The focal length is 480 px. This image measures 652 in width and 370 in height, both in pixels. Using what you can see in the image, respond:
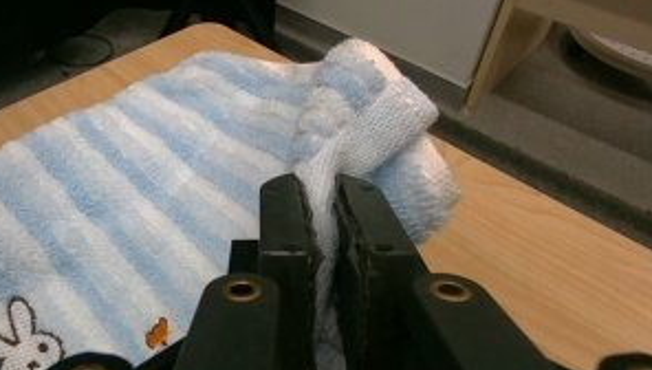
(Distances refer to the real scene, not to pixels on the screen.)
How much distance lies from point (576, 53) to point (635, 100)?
0.27 m

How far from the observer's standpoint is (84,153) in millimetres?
156

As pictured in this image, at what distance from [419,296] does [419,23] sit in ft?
4.53

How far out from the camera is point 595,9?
1.12 metres

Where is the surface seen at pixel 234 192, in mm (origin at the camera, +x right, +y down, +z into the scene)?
(-29, 2, 147)

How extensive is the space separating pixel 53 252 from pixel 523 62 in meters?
1.72

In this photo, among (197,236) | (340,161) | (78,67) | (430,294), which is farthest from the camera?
(78,67)

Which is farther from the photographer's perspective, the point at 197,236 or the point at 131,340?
the point at 197,236

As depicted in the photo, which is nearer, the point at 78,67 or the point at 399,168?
the point at 399,168

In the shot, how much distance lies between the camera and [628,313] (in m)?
0.30

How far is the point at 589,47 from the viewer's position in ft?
5.19

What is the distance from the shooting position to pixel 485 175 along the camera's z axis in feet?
1.24

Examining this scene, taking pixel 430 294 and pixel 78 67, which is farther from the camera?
pixel 78 67

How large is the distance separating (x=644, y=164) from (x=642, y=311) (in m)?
1.21

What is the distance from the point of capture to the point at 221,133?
6.53 inches

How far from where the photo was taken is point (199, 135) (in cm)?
16.7

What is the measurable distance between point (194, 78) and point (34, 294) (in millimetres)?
98

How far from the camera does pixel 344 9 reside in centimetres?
143.3

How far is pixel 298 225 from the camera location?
0.277 feet

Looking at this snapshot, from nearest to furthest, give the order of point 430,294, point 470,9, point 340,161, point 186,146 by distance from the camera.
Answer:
point 430,294, point 340,161, point 186,146, point 470,9

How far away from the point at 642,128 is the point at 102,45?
5.330ft

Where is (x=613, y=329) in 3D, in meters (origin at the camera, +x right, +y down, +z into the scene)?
(0.166, 0.084, 0.296)

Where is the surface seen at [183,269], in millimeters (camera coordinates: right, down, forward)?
(-39, 23, 128)
